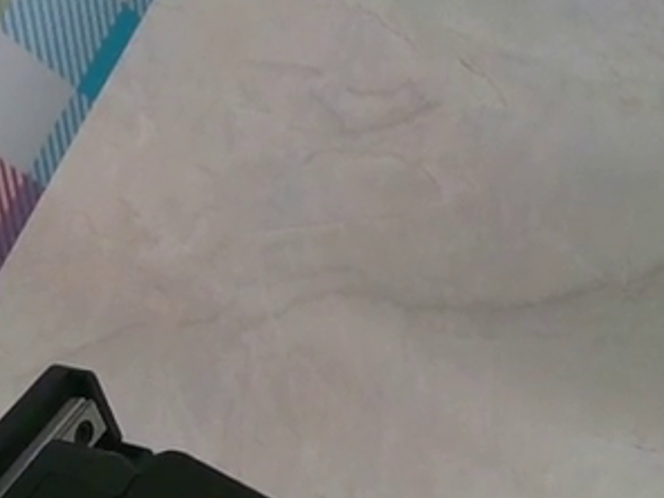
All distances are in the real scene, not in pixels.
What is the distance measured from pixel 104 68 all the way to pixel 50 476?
68.3 cm

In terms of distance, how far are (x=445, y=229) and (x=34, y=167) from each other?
43.5 centimetres

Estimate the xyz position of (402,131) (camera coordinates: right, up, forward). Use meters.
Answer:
(0.039, 0.065, 0.510)

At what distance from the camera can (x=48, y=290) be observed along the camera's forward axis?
2.079 feet

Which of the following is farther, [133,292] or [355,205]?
[133,292]

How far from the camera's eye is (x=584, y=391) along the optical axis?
1.254 feet

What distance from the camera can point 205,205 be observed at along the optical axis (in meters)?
0.579

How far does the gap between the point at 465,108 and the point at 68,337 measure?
30.6 centimetres

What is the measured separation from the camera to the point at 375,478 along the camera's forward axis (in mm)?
417

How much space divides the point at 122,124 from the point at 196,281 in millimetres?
187

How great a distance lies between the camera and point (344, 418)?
1.453ft

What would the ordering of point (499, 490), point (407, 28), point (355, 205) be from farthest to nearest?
1. point (407, 28)
2. point (355, 205)
3. point (499, 490)

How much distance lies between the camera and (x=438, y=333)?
436 mm

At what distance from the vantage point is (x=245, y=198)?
1.833 ft

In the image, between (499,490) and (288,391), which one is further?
(288,391)

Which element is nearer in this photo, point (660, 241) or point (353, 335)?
point (660, 241)

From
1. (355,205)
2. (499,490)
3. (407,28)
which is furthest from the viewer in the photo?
(407,28)

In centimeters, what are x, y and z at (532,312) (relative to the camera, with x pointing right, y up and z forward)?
(9.2, -3.0, 41.3)

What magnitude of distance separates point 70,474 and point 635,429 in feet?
0.894

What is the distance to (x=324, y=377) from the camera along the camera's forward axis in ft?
1.511

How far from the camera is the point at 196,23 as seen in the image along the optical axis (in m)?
0.680

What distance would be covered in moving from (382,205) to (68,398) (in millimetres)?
332

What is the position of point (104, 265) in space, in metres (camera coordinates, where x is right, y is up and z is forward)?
(-0.160, -0.012, 0.610)
